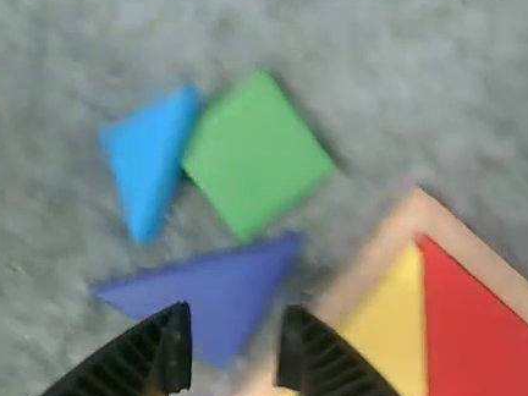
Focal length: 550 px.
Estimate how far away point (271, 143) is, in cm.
16.0
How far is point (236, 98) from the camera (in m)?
0.157
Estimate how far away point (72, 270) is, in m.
0.171
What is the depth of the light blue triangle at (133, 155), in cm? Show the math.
True size ≈ 2.5 cm
Edges: (102, 146), (182, 170)
Size in pixels = sqrt((182 - 102)^2 + (170 - 146)^2) = 84 px
Depth = focal length * true size / size in pixels = 550 * 2.5 / 84 = 16.4 cm
